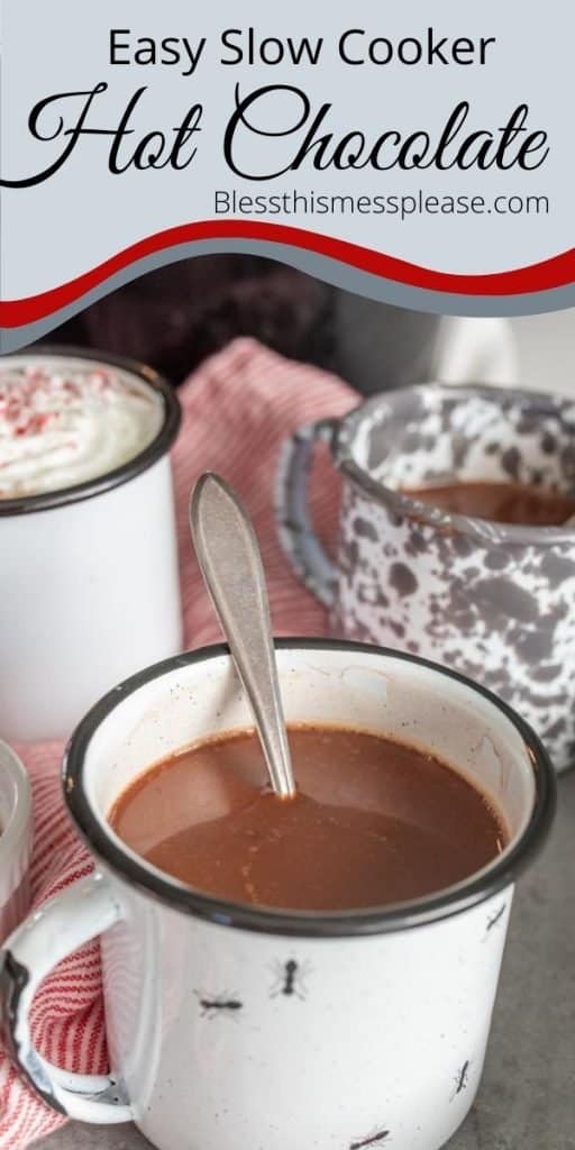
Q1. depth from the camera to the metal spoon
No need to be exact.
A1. The metal spoon sits about 48 cm away.

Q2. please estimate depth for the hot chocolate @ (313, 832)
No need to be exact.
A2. Estimated at 46 cm.

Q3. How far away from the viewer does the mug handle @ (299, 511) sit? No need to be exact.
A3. It's 63 cm away.

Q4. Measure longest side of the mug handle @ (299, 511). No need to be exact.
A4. It's 5 cm long.

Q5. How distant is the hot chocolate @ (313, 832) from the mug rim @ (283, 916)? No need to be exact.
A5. I'd say 5 cm.

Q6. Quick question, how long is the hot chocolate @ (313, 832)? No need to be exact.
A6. close to 8 cm

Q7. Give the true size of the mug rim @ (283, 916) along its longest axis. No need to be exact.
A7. Probably 9 cm.

